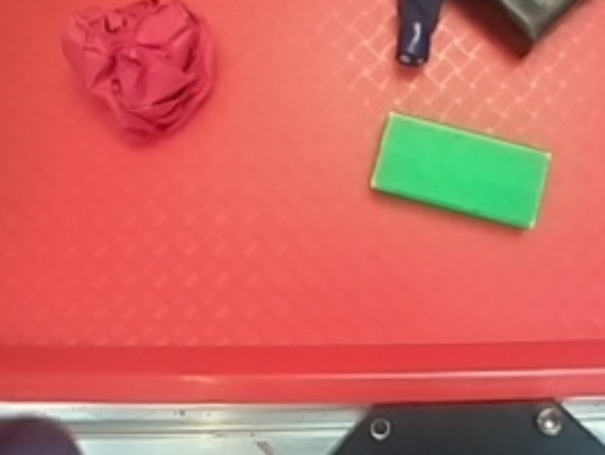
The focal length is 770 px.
Looking at this photo, what's the depth of the red paper at <144, 66>? No need to be exact. Answer in a sentence.
Answer: It's 264 millimeters away.
Estimate the distance from the camera to the spot at pixel <242, 175>. No need to be exact. Tell me briefly.
Answer: Looks like 286 millimeters.
Determine whether the spot at pixel <140, 400> is located at a distance greater than 400 millimeters from the camera. Yes or no?
Answer: no
